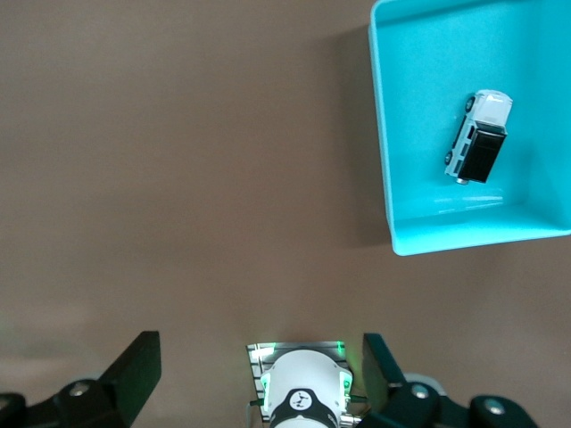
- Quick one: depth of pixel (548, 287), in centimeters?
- 59.1 cm
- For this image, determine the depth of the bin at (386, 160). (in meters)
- 0.450 m
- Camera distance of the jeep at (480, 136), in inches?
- 18.4 in
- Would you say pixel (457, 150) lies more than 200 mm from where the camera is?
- yes
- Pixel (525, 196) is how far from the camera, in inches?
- 21.2 in
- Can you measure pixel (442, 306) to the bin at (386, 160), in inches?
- 13.0 in
